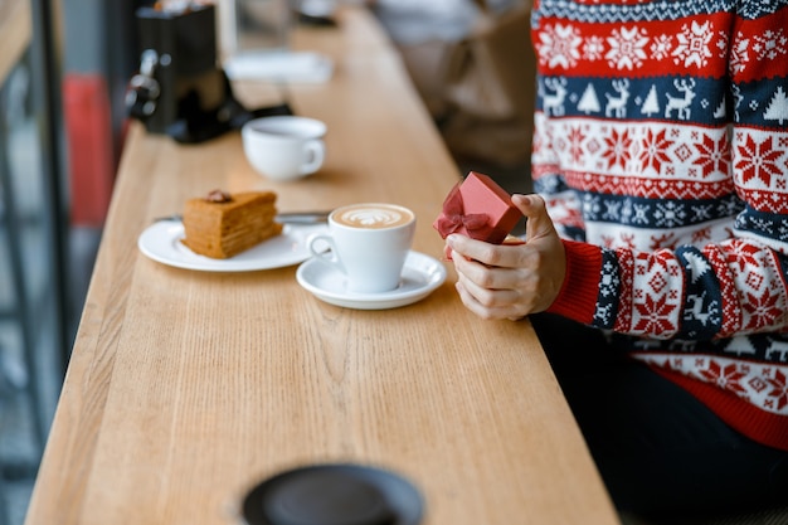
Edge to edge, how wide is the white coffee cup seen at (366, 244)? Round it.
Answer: 0.1 m
